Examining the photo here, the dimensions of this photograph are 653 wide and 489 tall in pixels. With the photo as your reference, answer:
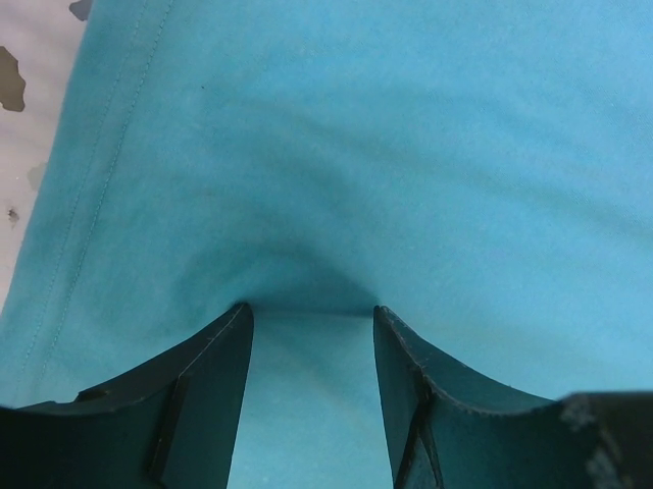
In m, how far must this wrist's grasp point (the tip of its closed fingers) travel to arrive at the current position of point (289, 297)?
0.010

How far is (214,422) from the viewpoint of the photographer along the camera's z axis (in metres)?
0.098

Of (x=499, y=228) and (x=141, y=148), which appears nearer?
(x=141, y=148)

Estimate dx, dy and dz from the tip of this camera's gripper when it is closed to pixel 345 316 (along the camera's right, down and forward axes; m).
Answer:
(0.013, 0.003, 0.009)

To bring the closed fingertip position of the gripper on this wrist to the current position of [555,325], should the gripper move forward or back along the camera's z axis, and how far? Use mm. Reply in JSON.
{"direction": "forward", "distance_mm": 27}

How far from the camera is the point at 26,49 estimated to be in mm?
115

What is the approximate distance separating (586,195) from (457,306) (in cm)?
6.8

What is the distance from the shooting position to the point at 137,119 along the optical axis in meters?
0.125

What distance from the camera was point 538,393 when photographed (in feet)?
0.610

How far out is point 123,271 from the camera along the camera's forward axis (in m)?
0.140

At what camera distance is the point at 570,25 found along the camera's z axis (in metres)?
0.136

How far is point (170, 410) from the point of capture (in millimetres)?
72

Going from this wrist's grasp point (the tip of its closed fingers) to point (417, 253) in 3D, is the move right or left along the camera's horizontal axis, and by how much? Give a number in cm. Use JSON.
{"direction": "right", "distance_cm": 4.1}

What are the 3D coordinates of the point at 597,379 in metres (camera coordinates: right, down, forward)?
(0.127, 0.063, 0.189)

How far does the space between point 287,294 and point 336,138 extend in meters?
0.060

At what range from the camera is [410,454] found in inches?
3.31

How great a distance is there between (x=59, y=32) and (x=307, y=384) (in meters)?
0.147

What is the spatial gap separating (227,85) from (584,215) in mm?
145

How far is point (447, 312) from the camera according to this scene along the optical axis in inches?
6.44

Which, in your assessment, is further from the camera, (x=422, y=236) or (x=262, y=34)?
(x=422, y=236)

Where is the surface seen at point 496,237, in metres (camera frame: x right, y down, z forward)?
(0.065, -0.004, 0.157)

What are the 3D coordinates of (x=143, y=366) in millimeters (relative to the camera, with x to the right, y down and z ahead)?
(-43, 27, 89)

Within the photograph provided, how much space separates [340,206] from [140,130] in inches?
2.77

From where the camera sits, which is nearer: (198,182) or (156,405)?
(156,405)

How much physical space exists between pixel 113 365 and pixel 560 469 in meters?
0.156

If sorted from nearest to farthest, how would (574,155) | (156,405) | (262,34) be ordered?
(156,405) → (262,34) → (574,155)

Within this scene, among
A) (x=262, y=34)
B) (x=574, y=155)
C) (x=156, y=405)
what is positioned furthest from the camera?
(x=574, y=155)
